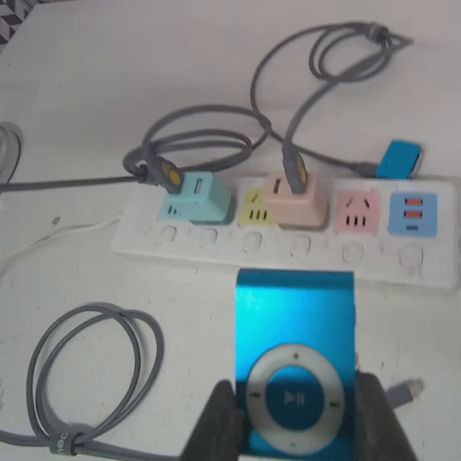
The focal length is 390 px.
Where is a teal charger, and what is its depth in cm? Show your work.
Position in the image: (203, 202)
Opposite edges: (167, 194), (234, 201)
Size in the image = √((234 - 167)² + (201 - 194)²) = 67 px
Real size ≈ 5.6 cm
Depth = focal length · real size / size in the image = 390 · 5.6 / 67 = 32.6 cm
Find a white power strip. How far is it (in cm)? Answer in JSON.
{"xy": [420, 260], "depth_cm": 27.9}
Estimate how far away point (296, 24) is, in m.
0.483
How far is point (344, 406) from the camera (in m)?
0.093
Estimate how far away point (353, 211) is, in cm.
30.7
